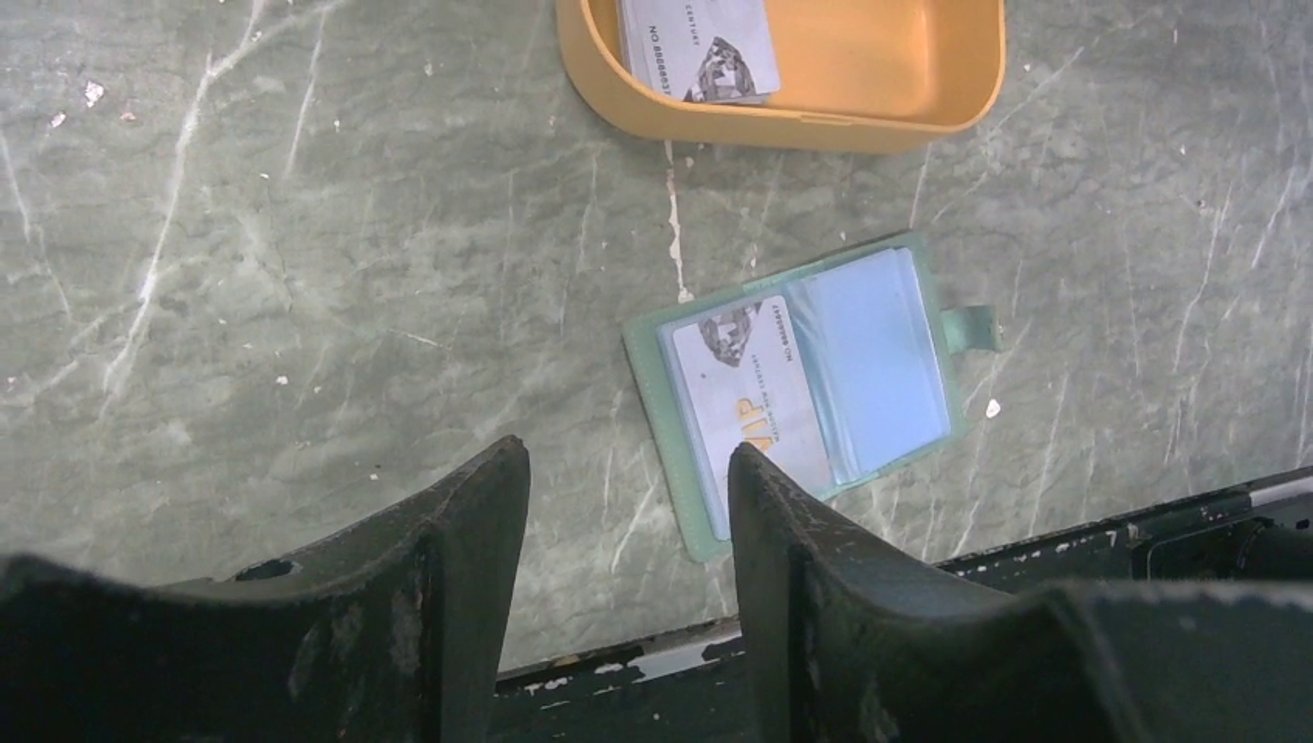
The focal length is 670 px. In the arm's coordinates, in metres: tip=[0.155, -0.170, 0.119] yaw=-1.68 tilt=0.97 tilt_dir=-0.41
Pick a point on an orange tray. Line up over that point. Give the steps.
Orange tray: at (891, 62)
Going straight down, the gripper lands at: (518, 426)
Gap right in the image ≈ 0.168 m
Gap up in the image ≈ 0.168 m
Image right, in the arm's axes = (cos(yaw), sin(yaw)) = (cos(-1.68), sin(-1.68)) = (-0.109, -0.994)
Image up, in the arm's axes = (-sin(yaw), cos(yaw)) = (0.994, -0.109)
Move = gap right · image right + gap up · image up = 0.168 · (-0.109, -0.994) + 0.168 · (0.994, -0.109) = (0.149, -0.185) m
Target = tip + move = (0.155, -0.170) + (0.149, -0.185) = (0.304, -0.355) m
Distance to move = √(0.149² + (-0.185)²) = 0.238 m
Lined up to begin with (within 0.02 m)? 0.238 ≥ 0.02, so no
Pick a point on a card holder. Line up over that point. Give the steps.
Card holder: at (809, 349)
Going straight down, the gripper lands at: (518, 426)
Gap right in the image ≈ 0.122 m
Gap up in the image ≈ 0.033 m
Image right, in the arm's axes = (cos(yaw), sin(yaw)) = (cos(-1.68), sin(-1.68)) = (-0.109, -0.994)
Image up, in the arm's axes = (-sin(yaw), cos(yaw)) = (0.994, -0.109)
Move = gap right · image right + gap up · image up = 0.122 · (-0.109, -0.994) + 0.033 · (0.994, -0.109) = (0.020, -0.125) m
Target = tip + move = (0.155, -0.170) + (0.020, -0.125) = (0.175, -0.295) m
Distance to move = √(0.020² + (-0.125)²) = 0.127 m
Lined up to begin with (within 0.02 m)? 0.127 ≥ 0.02, so no
